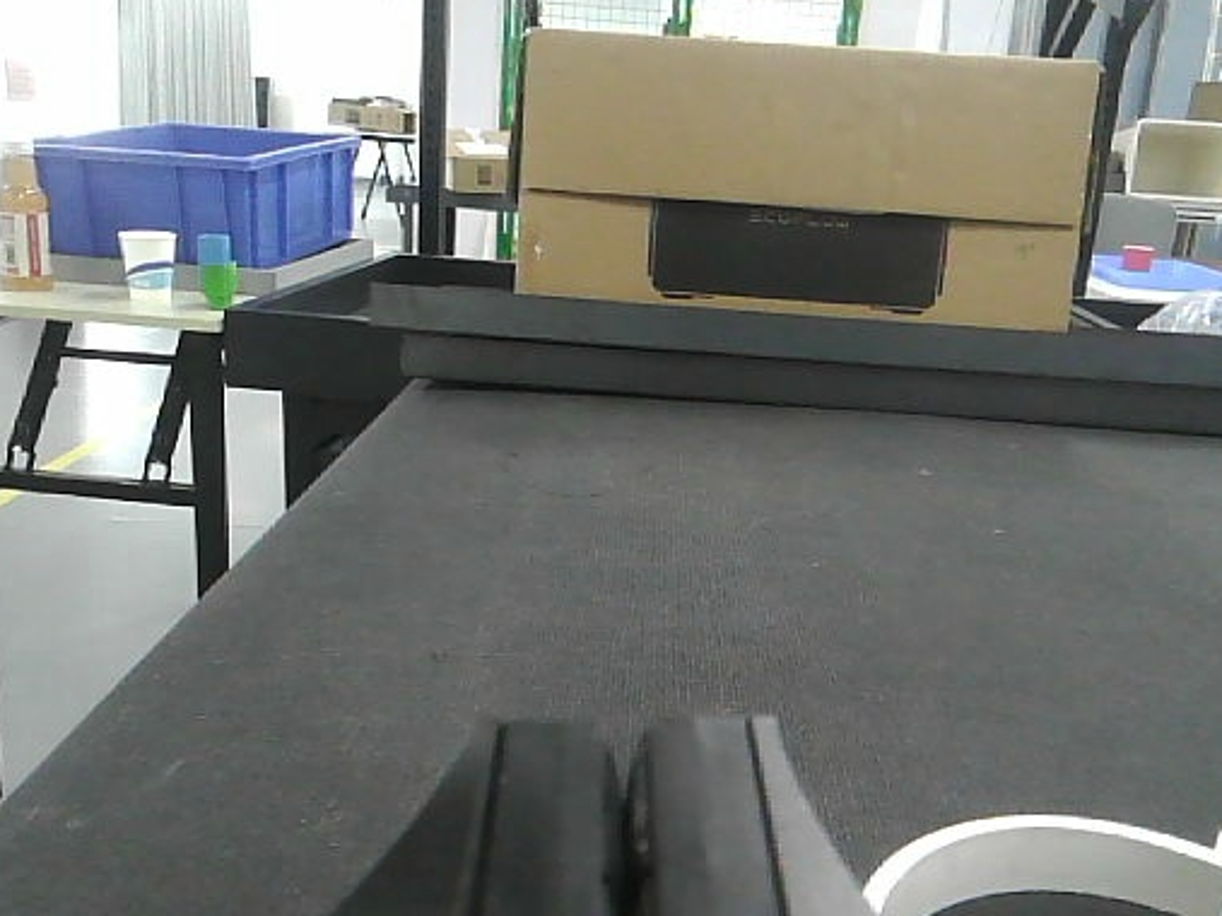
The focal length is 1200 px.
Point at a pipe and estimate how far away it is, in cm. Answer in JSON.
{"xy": [1052, 859], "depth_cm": 37.8}
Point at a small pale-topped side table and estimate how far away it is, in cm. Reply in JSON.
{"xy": [78, 300], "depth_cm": 144.0}
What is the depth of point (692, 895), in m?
0.08
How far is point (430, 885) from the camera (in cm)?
8.2
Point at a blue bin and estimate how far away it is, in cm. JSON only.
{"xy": [198, 186], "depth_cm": 147.4}
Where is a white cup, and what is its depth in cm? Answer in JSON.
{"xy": [150, 259], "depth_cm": 142.8}
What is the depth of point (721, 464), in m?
0.83
